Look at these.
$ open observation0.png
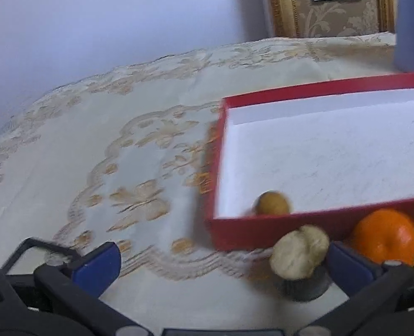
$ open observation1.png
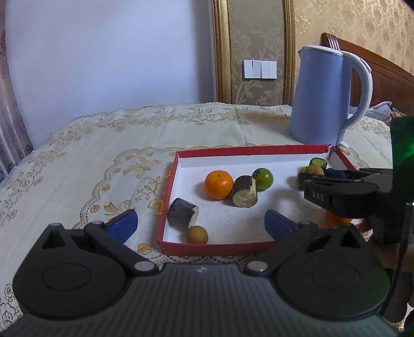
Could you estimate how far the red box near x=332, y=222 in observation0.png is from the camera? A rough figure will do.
0.18m
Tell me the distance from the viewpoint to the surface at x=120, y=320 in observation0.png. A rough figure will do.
0.07m
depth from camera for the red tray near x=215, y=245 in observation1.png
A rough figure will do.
0.19m
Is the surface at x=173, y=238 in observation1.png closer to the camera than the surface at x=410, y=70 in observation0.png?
yes
